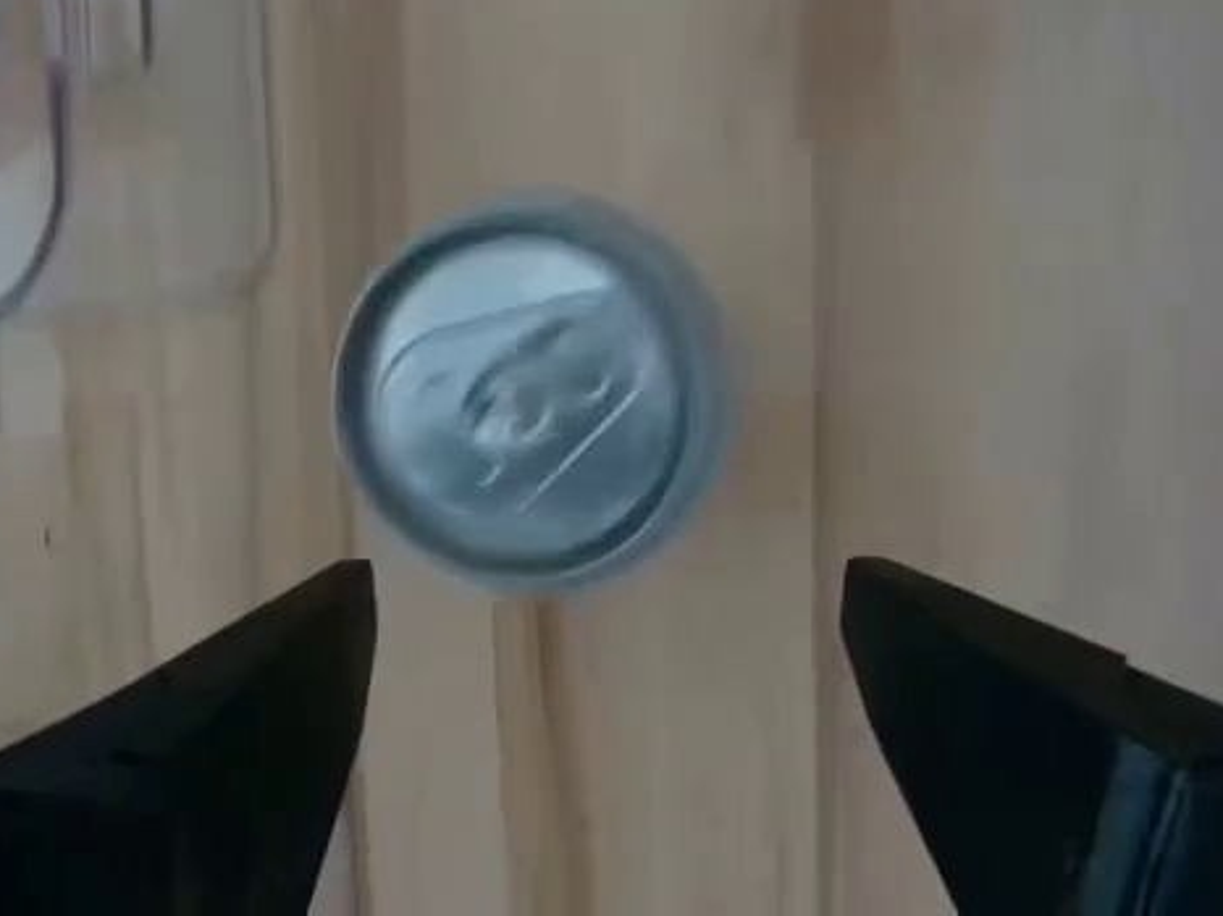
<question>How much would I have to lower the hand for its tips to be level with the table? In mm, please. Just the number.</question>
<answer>137</answer>
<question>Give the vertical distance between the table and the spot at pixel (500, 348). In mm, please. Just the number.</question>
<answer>122</answer>
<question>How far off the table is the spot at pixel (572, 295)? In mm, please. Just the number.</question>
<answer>121</answer>
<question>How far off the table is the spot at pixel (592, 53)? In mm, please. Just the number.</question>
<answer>0</answer>
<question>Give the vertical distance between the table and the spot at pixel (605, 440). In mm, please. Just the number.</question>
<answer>121</answer>
